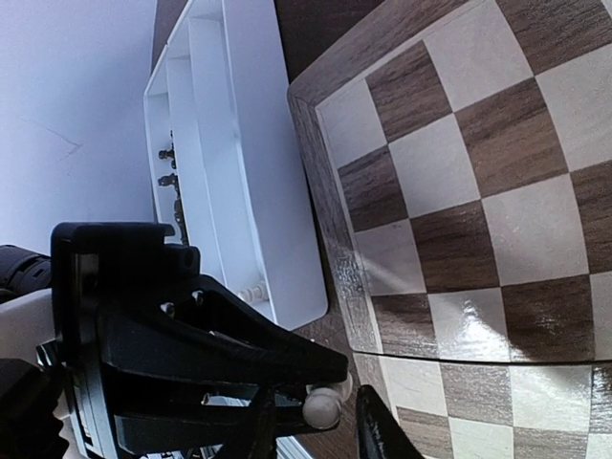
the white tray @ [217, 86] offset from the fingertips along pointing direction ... 0.22 m.
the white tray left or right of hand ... Left.
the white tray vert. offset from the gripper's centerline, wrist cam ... Up: 0.10 m.
